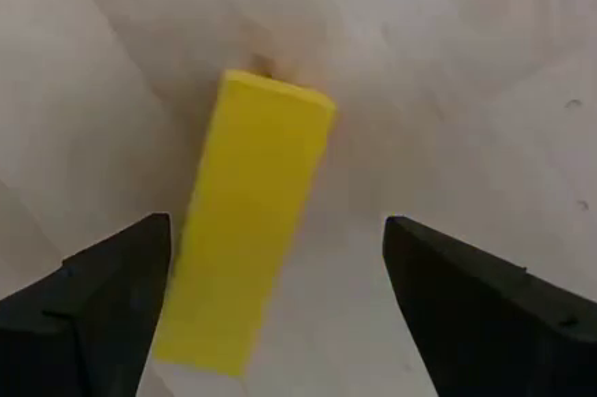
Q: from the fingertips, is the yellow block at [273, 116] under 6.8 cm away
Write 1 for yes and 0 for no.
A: 1
